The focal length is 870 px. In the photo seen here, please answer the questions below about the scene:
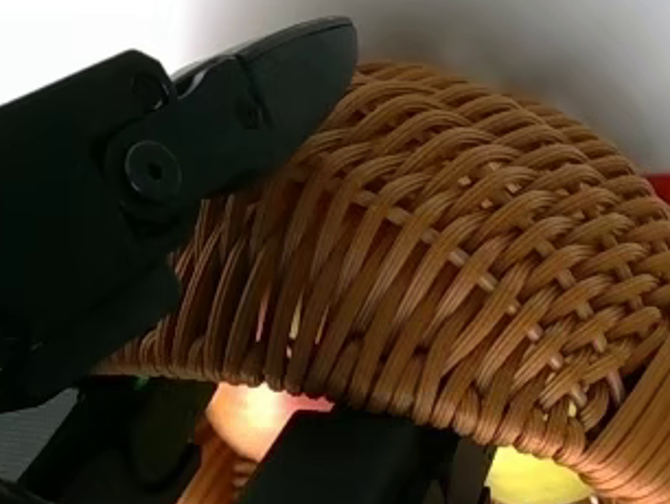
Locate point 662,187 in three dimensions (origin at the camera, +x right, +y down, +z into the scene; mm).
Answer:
(86, -17, 229)

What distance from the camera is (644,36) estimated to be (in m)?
0.202

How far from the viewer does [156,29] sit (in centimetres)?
24.3

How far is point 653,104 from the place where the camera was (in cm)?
21.5

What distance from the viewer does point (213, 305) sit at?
0.124m

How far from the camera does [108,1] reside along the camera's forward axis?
0.240 m

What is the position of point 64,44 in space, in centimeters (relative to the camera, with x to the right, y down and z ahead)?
(-7.7, -5.8, 25.8)

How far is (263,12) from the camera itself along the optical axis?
0.228 m

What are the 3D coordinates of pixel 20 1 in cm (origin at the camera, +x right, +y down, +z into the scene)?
(-8.6, -6.8, 24.9)

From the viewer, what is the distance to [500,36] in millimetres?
213

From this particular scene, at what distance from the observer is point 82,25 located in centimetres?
24.9

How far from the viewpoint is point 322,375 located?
120mm
